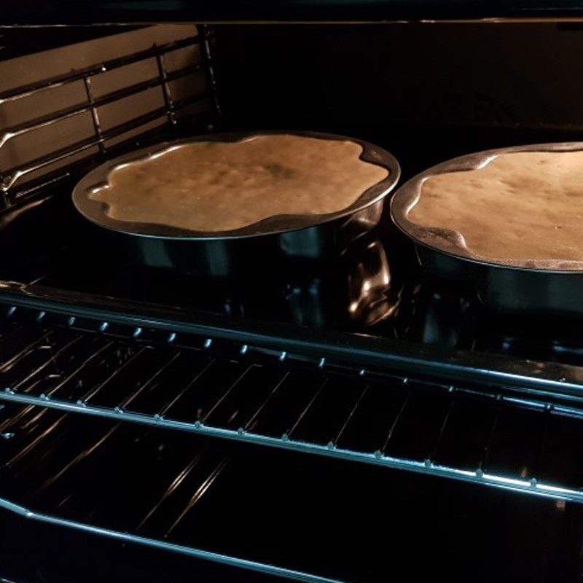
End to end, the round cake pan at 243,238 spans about 21.0 centimeters.
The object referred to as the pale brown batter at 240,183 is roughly 23.1 centimeters long.
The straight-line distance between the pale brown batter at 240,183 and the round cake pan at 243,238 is 12.6 centimeters.
